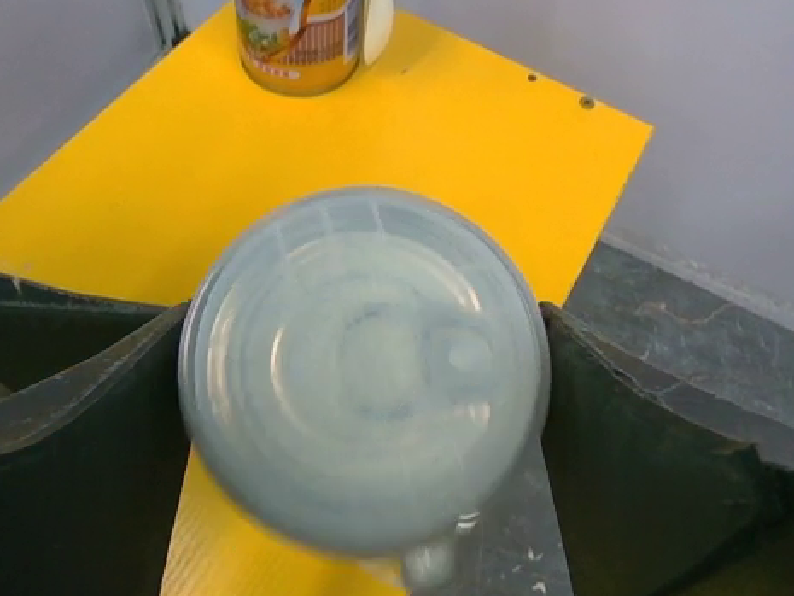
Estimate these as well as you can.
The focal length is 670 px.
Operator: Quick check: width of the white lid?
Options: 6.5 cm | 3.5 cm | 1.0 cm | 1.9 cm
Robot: 6.5 cm
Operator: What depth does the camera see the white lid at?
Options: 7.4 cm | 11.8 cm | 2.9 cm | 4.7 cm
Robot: 11.8 cm
